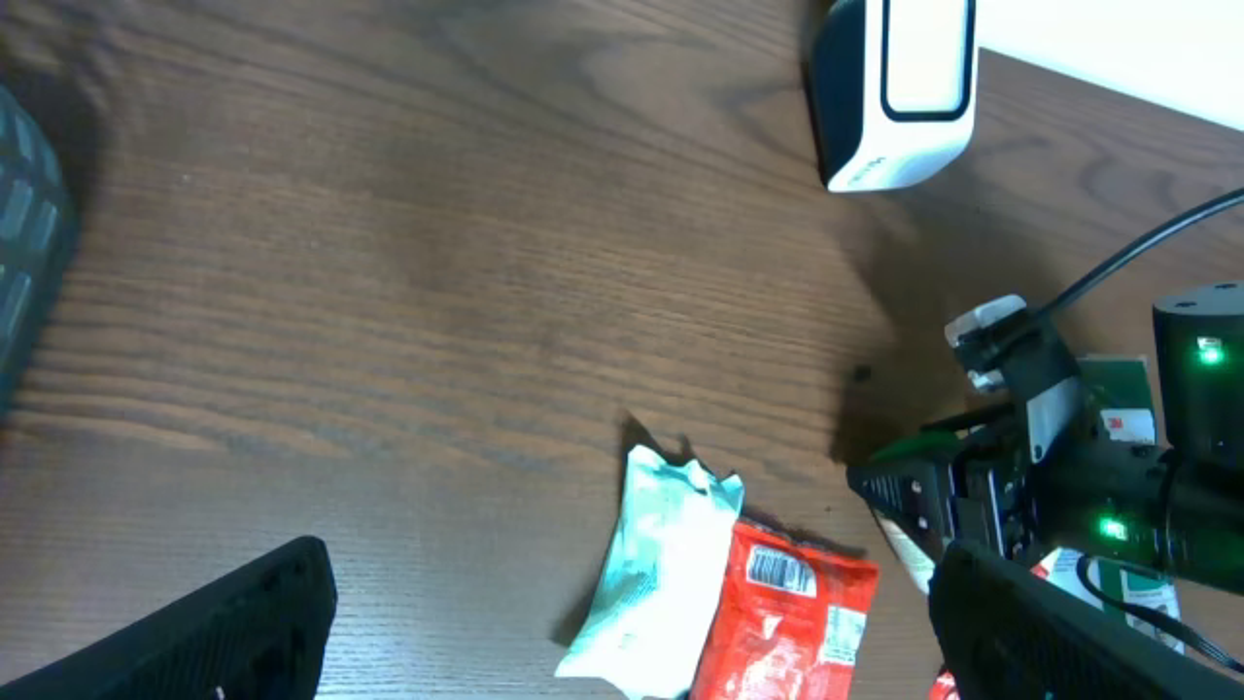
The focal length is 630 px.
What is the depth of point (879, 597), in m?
0.414
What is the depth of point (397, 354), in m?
0.341
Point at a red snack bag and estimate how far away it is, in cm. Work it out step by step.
Position in the image: (797, 592)
Edges: (718, 609), (857, 646)
Size in pixels = sqrt((857 - 718)^2 + (646 - 609)^2) = 144 px
Real size: about 8.7 cm
Distance = focal length * real size / size in pixels = 630 * 8.7 / 144 = 38.1 cm
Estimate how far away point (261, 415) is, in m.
0.317
